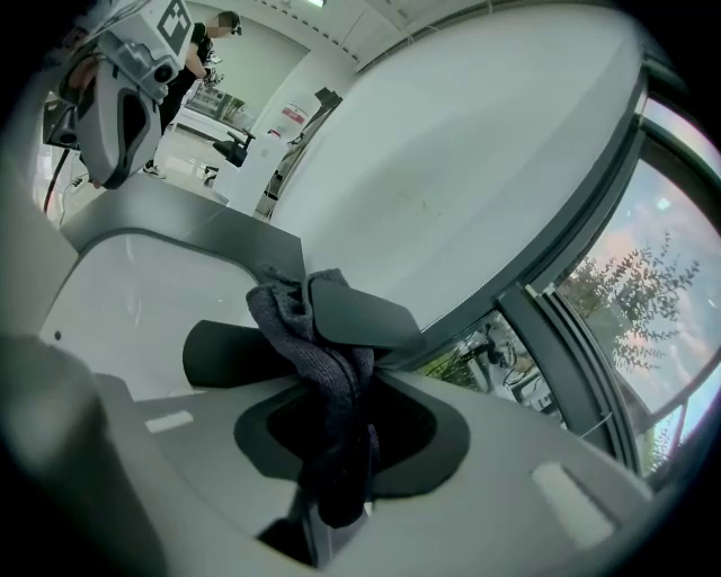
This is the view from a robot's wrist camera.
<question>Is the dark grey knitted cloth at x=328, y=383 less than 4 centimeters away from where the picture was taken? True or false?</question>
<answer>false</answer>
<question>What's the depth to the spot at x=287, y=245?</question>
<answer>Maybe 42.3 centimeters.</answer>
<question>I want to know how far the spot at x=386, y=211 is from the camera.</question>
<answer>Around 30.1 centimeters.</answer>
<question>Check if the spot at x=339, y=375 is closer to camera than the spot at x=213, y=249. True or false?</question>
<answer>true</answer>
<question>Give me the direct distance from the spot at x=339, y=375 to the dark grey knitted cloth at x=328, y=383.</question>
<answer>Estimated: 0.7 centimeters.</answer>
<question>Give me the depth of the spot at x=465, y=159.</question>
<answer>20.1 centimeters or so.</answer>
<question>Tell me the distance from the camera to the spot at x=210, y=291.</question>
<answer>Depth: 22.0 centimeters.</answer>
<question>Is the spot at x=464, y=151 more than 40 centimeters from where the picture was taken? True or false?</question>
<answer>false</answer>
